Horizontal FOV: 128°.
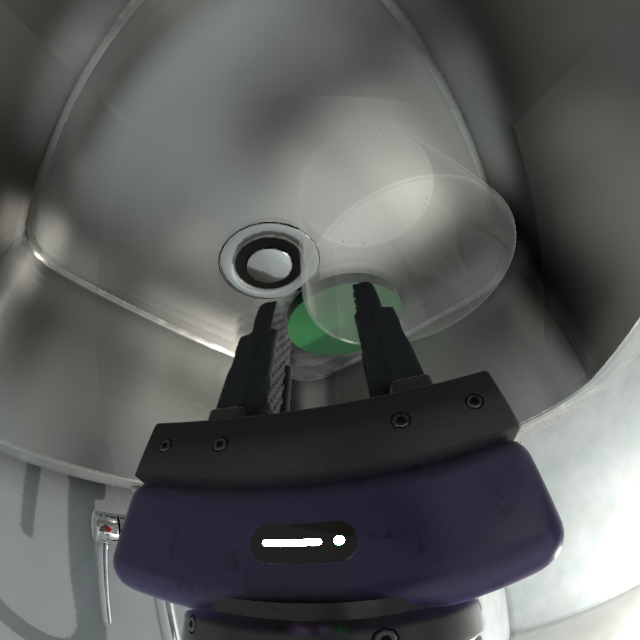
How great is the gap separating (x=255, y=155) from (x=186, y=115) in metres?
0.056

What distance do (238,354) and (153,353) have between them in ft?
0.687

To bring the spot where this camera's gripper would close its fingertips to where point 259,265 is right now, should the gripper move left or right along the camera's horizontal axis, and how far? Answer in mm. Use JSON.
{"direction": "left", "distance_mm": 53}

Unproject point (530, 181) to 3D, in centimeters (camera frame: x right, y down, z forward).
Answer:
(13.5, -8.9, 13.3)

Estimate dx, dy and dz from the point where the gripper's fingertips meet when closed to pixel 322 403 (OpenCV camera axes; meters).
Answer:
(0.004, 0.130, 0.268)

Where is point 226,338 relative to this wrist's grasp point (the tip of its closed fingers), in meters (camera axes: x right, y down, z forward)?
(-0.112, 0.025, 0.175)

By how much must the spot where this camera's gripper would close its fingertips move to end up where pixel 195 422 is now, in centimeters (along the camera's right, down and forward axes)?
(-3.4, 3.1, -8.3)

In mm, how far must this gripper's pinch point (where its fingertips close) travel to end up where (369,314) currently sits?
43

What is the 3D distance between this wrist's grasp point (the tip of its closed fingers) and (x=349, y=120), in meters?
0.130

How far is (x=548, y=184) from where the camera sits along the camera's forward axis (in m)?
0.115

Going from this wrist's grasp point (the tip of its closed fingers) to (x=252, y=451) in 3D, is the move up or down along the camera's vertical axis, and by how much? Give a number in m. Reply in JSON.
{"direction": "down", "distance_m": 0.033}

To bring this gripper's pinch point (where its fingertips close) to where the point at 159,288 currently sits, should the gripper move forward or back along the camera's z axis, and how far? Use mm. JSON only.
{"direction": "forward", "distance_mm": 94}

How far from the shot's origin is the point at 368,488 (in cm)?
4.6

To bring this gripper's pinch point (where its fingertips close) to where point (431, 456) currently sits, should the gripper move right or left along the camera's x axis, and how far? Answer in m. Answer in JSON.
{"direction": "right", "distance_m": 0.022}

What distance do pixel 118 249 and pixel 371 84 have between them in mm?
236

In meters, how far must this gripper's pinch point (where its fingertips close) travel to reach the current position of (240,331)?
0.192

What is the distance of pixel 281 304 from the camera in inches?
11.62

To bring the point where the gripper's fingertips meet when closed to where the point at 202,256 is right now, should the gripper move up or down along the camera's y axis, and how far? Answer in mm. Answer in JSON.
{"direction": "up", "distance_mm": 52}

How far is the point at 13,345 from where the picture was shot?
0.140 metres

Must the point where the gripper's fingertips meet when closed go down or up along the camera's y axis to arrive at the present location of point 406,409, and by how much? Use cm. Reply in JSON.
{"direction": "down", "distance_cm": 2.3}
